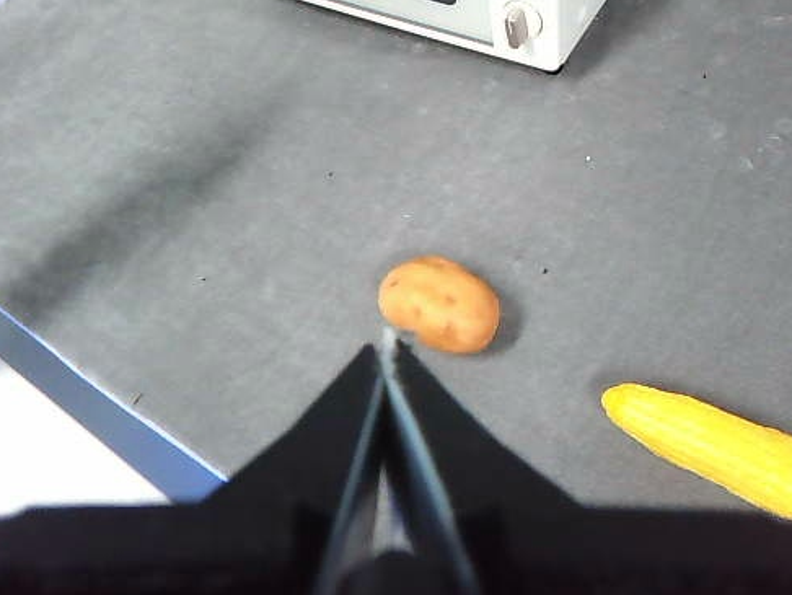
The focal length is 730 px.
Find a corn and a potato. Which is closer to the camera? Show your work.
Corn: at (768, 467), depth ≈ 42.4 cm
Potato: at (431, 295), depth ≈ 50.9 cm
Comparison: 42.4 < 50.9
Closer to the camera: corn
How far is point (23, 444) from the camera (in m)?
0.563
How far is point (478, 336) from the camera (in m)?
0.507
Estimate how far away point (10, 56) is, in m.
0.847
